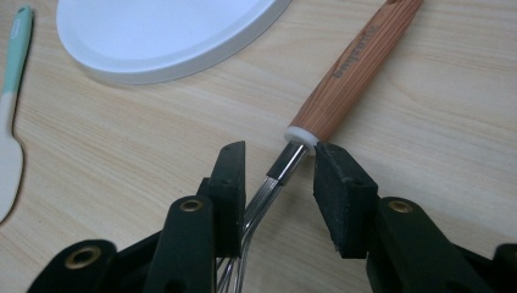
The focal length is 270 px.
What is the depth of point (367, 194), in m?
0.07
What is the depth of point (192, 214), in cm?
6.6
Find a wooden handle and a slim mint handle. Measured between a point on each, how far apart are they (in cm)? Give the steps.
Wooden handle: pixel (327, 105), depth ≈ 12.3 cm
Slim mint handle: pixel (22, 23), depth ≈ 23.2 cm
Difference in the image plane ≈ 25.5 cm
Depth difference = 23.2 - 12.3 = 10.9 cm
Straight-line distance = sqrt(difference in the image plane^2 + depth difference^2) = sqrt(25.5^2 + 10.9^2) = 27.7 cm
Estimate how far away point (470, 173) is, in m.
0.12
